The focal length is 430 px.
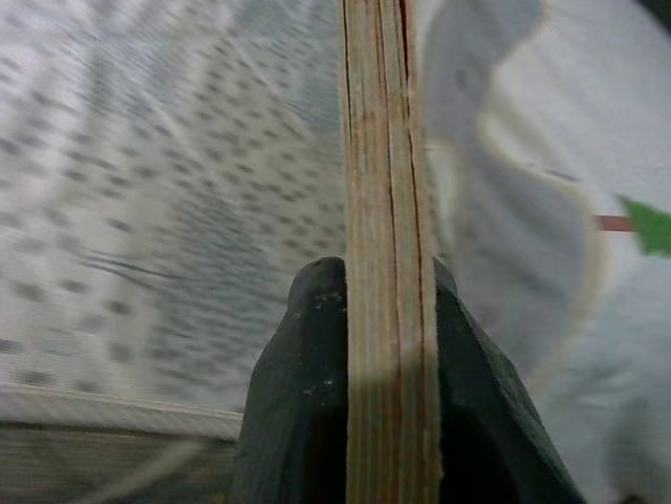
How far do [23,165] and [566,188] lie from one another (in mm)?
265

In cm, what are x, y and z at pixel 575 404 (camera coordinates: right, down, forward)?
(11.0, 7.1, 19.9)

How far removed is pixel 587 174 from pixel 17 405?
27.7 centimetres

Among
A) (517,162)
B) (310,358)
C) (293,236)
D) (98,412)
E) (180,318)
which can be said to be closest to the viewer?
(310,358)

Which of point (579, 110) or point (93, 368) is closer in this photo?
point (93, 368)

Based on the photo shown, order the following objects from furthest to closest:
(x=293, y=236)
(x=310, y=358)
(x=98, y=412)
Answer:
(x=293, y=236), (x=98, y=412), (x=310, y=358)

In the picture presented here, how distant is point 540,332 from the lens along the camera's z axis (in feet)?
0.720

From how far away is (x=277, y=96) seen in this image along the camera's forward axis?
27.5 cm

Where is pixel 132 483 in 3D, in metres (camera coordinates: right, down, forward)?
(-0.078, 0.088, 0.161)

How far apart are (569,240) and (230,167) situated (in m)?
0.185

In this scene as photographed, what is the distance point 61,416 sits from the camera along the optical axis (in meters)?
0.146

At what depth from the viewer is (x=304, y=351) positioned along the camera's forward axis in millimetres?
63

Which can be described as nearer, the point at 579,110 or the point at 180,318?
the point at 180,318

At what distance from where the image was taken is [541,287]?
22.9 cm

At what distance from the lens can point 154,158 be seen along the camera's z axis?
0.676 ft

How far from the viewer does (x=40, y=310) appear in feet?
0.506

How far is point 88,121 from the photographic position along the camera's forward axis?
196 millimetres

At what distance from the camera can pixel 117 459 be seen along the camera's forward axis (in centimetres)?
15.5

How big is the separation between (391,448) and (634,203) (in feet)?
0.722

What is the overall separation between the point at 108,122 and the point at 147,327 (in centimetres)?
10.2

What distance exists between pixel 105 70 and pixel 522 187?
24.1 centimetres

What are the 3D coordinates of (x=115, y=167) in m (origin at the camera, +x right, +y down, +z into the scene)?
(-0.101, -0.038, 0.193)
